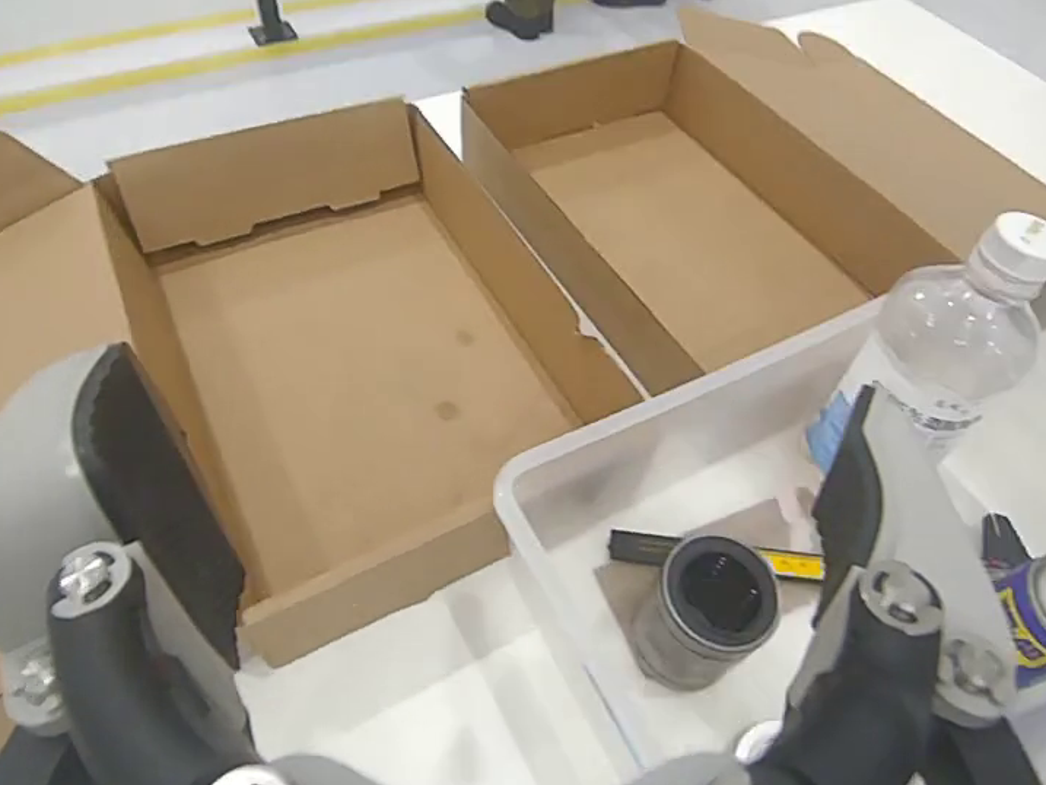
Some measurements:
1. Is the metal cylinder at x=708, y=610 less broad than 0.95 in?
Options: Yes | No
No
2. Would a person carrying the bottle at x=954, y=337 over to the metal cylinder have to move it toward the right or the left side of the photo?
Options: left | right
left
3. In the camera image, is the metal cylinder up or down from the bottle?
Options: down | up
down
